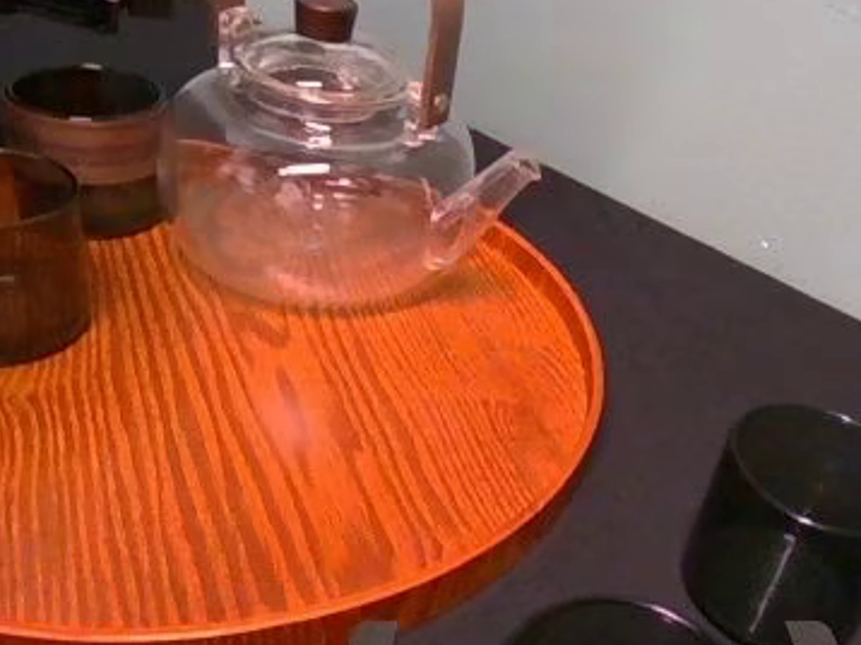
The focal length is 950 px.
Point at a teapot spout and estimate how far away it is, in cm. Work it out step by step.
Position in the image: (474, 205)
Edges: (428, 253), (525, 152)
Size in pixels = sqrt((525 - 428)**2 + (253 - 152)**2) = 140 px
Physical size ~ 6.2 cm
Depth = focal length * physical size / size in pixels = 950 * 6.2 / 140 = 42.1 cm
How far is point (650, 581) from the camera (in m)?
0.330
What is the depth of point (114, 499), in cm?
30.8
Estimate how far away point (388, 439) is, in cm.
35.9
